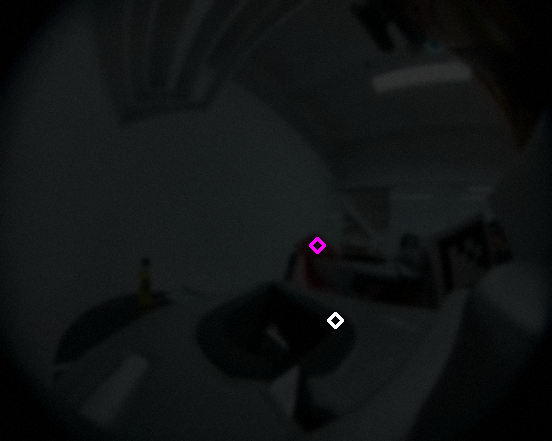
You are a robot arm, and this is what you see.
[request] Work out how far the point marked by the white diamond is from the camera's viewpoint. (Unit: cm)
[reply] 5
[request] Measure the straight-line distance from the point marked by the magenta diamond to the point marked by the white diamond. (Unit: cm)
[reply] 11
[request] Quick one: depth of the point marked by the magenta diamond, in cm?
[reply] 16
